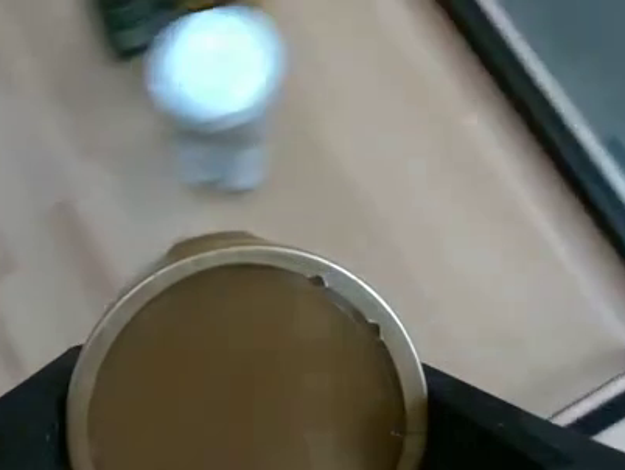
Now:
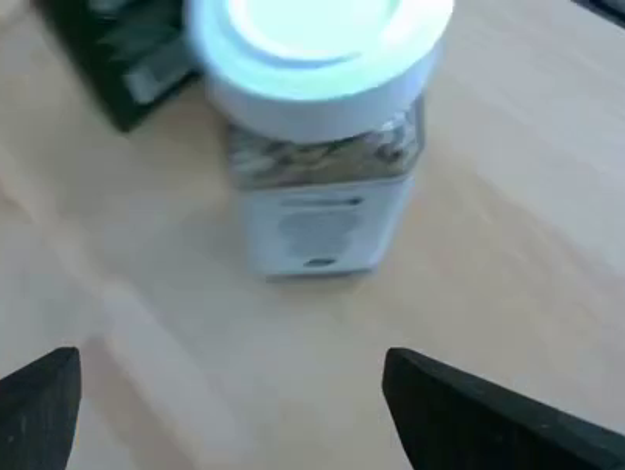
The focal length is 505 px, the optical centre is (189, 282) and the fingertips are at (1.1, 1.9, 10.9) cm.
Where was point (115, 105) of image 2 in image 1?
[112, 43]
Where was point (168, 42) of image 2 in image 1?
[156, 14]
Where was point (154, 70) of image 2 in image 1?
[146, 30]
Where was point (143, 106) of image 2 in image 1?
[131, 49]
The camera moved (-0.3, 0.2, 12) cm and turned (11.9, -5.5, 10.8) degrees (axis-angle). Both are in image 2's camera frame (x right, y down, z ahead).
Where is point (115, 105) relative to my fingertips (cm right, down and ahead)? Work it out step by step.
Match in image 1: (112, 43)
Lens distortion: small
With the camera's turn undone = (112, 43) rotated by (-11.9, 5.5, -10.8) degrees = (134, 175)
Parallax in y = 175 - 105 = 70 px
Pixels from centre = 175 - 282 = -107 px
Depth = (focal length · move down - pixels from centre · move ahead) / parallax = (505 · 0.2 - (-107) · 12) / 70 = (101 - (-1284)) / 70 = 1385 / 70 = 19.8 cm
Right of the camera = (x - centre x) · depth / focal length = (115 - 189) · 19.8 / 505 = -2.9 cm
Down from the camera = (y - centre y) · depth / focal length = (105 - 282) · 19.8 / 505 = -6.9 cm
Offset = (right, down, depth) - fingertips = (-2.9, -6.9, 19.8) - (1.1, 1.9, 10.9) = (-4.0, -8.8, 8.9) cm
Would the fingertips close on that exact spot? no
